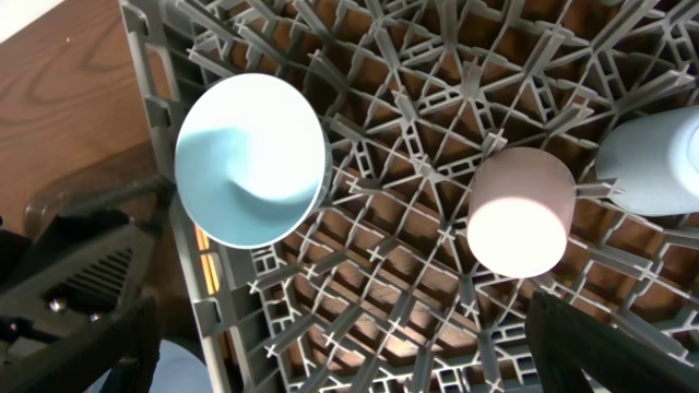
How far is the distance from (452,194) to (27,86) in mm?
606

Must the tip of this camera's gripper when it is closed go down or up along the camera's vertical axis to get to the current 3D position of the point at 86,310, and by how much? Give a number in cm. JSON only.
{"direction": "down", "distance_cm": 3.1}

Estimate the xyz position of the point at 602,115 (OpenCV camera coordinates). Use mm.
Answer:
(205, -64, 281)

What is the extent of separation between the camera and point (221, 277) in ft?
1.079

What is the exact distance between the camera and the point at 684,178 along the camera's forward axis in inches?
7.61

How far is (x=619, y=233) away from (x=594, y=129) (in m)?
0.088

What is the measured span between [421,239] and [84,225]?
10.48 inches

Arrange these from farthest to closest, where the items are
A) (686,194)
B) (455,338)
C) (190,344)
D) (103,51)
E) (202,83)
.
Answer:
(103,51)
(202,83)
(455,338)
(686,194)
(190,344)

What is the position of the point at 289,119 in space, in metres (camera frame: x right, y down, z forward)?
(-0.042, -0.057, 0.267)

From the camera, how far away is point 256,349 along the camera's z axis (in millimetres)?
340

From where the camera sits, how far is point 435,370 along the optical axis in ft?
1.071

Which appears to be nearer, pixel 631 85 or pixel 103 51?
pixel 631 85

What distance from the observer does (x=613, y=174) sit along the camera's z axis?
0.807 feet

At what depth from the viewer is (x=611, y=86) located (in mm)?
283

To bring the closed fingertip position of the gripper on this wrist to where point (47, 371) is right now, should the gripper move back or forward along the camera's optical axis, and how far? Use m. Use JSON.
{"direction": "back", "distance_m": 0.034}

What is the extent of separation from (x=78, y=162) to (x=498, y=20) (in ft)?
1.754

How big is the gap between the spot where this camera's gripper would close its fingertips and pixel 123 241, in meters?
0.153

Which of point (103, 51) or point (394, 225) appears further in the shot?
point (103, 51)

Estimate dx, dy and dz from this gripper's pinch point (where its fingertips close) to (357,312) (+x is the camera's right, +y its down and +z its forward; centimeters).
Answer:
(1.1, 7.4, 23.2)

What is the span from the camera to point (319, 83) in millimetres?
365

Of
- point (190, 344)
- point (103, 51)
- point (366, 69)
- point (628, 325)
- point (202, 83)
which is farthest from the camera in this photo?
point (103, 51)

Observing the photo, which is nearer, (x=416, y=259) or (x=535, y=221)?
(x=535, y=221)

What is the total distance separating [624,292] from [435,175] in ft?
0.594

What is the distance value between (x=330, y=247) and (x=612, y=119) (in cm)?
26.5

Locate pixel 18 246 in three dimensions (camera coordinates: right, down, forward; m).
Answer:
(-0.205, 0.032, 0.219)

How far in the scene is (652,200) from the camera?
0.219 metres

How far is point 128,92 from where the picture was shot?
1.478 feet
